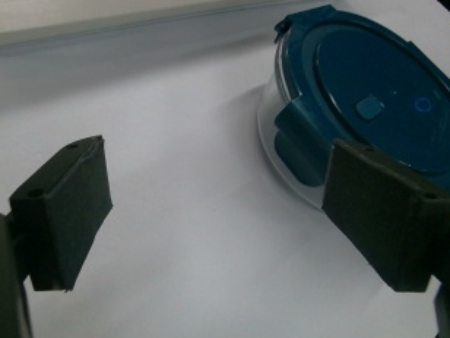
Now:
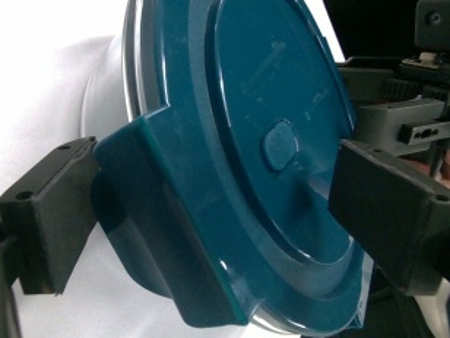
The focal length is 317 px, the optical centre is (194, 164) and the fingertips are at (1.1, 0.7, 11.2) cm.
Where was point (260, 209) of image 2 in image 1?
[360, 137]
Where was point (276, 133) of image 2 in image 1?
[365, 102]
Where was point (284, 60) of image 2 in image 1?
[367, 66]
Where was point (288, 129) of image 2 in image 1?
[375, 99]
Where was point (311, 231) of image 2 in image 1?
[404, 153]
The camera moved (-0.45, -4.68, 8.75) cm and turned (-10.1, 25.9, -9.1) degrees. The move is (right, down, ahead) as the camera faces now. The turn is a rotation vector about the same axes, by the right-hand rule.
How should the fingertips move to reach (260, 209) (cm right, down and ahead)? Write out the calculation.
Same point in image 1: (360, 137)
Lens distortion: small
Corrected for the turn = (360, 137) rotated by (10.1, -25.9, 9.1) degrees = (212, 99)
Disparity in y = 99 - 209 = -110 px
Pixels from centre = 99 - 164 = -65 px
Depth = (focal length * move down - pixels from centre * move ahead) / disparity = (317 * (-4.68) - (-65) * 8.75) / (-110) = (-1483.56 - (-568.75)) / (-110) = -914.81 / (-110) = 8.3 cm
Right of the camera = (x - centre x) * depth / focal length = (260 - 194) * 8.3 / 317 = 1.7 cm
Down from the camera = (y - centre y) * depth / focal length = (209 - 164) * 8.3 / 317 = 1.2 cm
Offset = (right, down, depth) - fingertips = (1.7, 1.2, 8.3) - (1.1, 0.7, 11.2) = (0.6, 0.5, -2.9) cm
If I closed now, would that point be between the fingertips? maybe
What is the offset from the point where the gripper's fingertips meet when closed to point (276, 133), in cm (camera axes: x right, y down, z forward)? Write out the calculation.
Same point in image 1: (365, 102)
Lens distortion: small
Corrected for the turn = (365, 102) rotated by (10.1, -25.9, 9.1) degrees = (222, 68)
Disparity in y = 68 - 133 = -65 px
Pixels from centre = 68 - 164 = -96 px
Depth = (focal length * move down - pixels from centre * move ahead) / disparity = (317 * (-4.68) - (-96) * 8.75) / (-65) = (-1483.56 - (-840)) / (-65) = -643.56 / (-65) = 9.9 cm
Right of the camera = (x - centre x) * depth / focal length = (276 - 194) * 9.9 / 317 = 2.6 cm
Down from the camera = (y - centre y) * depth / focal length = (133 - 164) * 9.9 / 317 = -1.0 cm
Offset = (right, down, depth) - fingertips = (2.6, -1.0, 9.9) - (1.1, 0.7, 11.2) = (1.5, -1.7, -1.3) cm
If I closed now, would that point be between the fingertips? no
